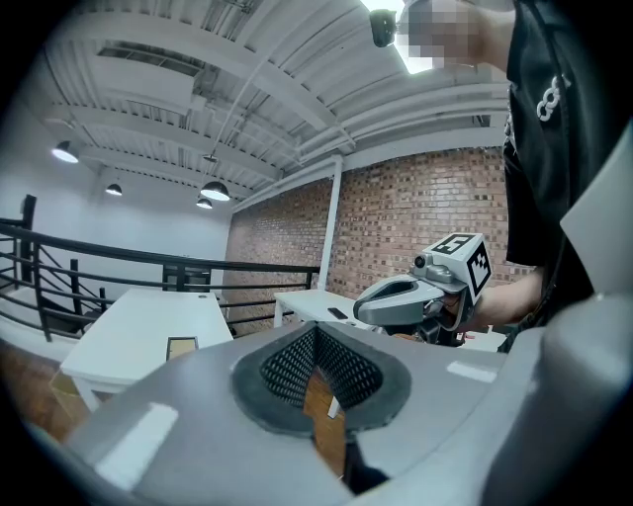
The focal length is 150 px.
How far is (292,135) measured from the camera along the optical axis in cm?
205.0

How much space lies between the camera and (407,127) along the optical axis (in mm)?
1361

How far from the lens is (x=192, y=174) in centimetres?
316.6

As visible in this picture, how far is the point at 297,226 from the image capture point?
2.62 m

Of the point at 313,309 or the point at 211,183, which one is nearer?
the point at 313,309

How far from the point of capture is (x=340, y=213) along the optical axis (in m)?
1.98

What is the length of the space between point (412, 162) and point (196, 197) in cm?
639.8

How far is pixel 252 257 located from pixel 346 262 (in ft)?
9.39

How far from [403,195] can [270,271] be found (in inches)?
64.84

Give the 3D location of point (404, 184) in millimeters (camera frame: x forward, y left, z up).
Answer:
(1431, -966, 735)

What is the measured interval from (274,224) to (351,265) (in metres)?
2.12

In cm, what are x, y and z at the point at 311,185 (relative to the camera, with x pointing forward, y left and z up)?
(252.1, 9.7, 116.5)

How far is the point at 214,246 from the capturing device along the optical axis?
17.161ft

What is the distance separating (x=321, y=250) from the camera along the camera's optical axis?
7.011 ft

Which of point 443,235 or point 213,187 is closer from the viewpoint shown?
point 443,235

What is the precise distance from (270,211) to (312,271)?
2.17m

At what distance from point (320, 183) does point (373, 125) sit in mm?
1201

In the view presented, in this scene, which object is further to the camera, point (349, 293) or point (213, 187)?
point (213, 187)

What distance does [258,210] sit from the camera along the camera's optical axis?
12.994ft

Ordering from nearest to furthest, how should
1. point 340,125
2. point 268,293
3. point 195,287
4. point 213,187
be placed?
point 195,287 → point 340,125 → point 213,187 → point 268,293

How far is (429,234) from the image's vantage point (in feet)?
4.00

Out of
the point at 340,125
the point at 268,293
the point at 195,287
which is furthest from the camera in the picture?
the point at 268,293

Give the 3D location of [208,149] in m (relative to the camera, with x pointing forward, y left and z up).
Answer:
(2.010, 1.933, 1.808)
